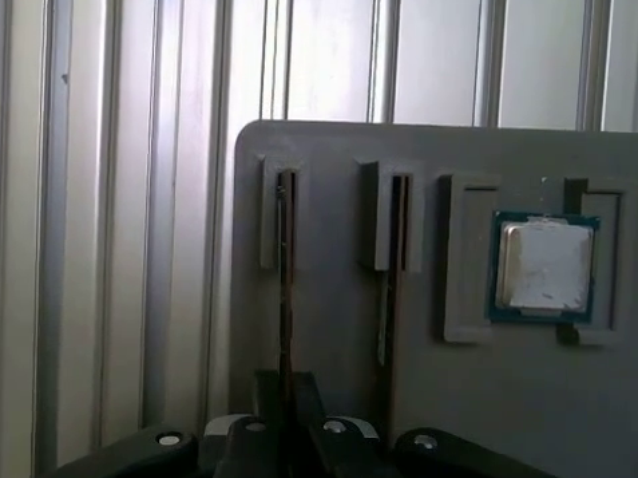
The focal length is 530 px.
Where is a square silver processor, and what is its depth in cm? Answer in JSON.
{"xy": [546, 252], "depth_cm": 17.4}
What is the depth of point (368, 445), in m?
0.104
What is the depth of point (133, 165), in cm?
19.2
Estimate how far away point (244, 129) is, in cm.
18.3
